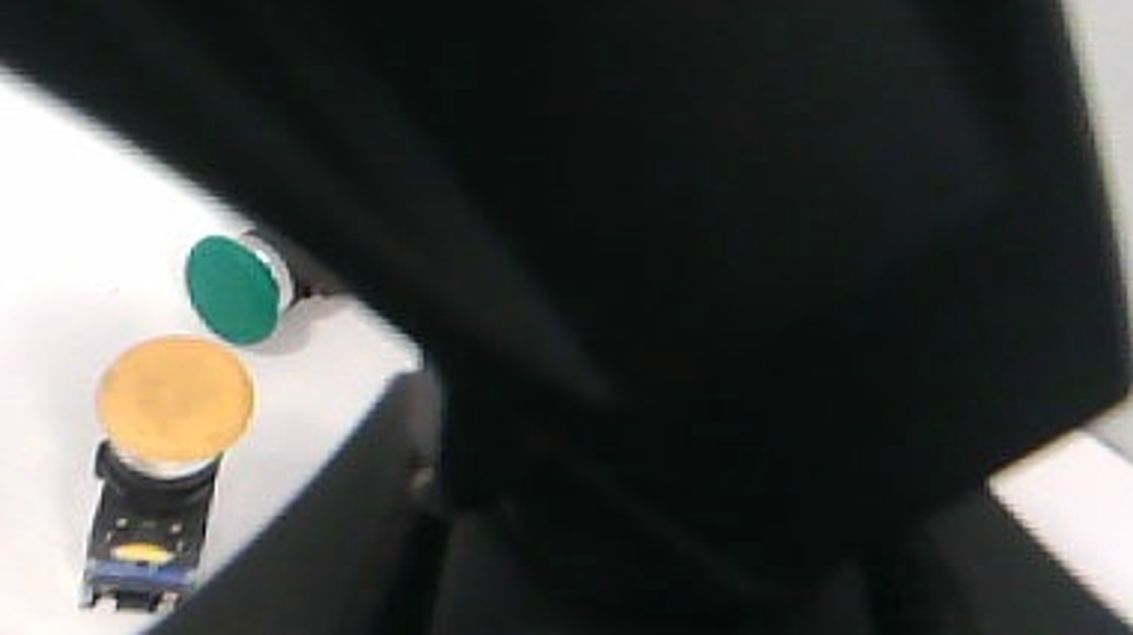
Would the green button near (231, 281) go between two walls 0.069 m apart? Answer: Yep.
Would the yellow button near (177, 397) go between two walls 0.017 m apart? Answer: Nope.
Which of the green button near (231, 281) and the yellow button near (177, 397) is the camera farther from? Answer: The green button.
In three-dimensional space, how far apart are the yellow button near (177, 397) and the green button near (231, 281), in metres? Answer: 0.111 m.
